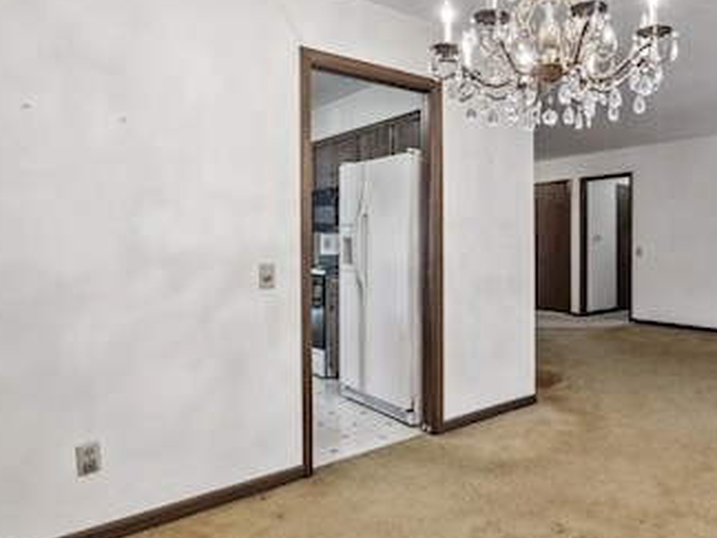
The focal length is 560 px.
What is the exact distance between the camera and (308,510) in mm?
2582

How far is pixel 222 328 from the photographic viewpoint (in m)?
2.71

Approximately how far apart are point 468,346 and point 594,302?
5.08 m

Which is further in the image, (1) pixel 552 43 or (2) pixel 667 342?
(2) pixel 667 342

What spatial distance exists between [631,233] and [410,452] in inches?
210

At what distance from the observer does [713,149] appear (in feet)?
19.3

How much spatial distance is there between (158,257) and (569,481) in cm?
212

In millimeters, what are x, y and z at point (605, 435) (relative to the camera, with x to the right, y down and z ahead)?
(1487, 993, 3114)

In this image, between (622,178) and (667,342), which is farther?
(622,178)

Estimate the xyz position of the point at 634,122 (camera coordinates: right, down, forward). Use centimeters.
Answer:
(309, -163, 563)

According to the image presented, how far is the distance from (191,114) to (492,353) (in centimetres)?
221

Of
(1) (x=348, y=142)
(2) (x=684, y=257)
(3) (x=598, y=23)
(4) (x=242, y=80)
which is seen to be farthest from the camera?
(2) (x=684, y=257)

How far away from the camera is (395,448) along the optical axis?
3.19 meters

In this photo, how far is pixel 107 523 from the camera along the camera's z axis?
251 cm

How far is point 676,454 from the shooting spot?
2.74m

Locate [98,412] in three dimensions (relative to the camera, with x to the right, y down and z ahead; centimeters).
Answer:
(-96, 55, 248)

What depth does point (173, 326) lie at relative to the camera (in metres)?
2.60

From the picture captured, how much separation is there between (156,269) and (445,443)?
5.80ft

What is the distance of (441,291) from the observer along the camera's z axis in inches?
130

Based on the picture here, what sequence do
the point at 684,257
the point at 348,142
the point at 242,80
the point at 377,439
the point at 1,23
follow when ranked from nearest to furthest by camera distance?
the point at 1,23
the point at 242,80
the point at 377,439
the point at 348,142
the point at 684,257

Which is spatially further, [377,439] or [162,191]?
[377,439]

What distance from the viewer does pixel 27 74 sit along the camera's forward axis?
231 cm

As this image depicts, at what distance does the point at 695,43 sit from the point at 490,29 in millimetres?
2465
